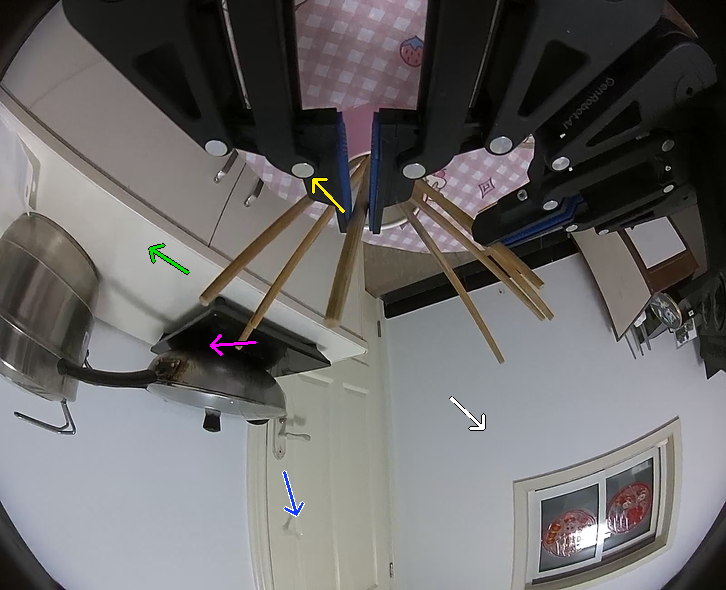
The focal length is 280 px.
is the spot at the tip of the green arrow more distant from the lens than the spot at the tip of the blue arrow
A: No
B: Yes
A: No
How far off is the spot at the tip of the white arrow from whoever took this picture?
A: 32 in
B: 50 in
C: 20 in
B: 50 in
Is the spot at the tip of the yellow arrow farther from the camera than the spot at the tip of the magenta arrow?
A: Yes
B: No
B: No
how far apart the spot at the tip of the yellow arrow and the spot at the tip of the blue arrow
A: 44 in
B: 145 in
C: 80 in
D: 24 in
A: 44 in
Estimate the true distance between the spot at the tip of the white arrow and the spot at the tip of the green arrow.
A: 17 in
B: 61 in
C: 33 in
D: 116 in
B: 61 in
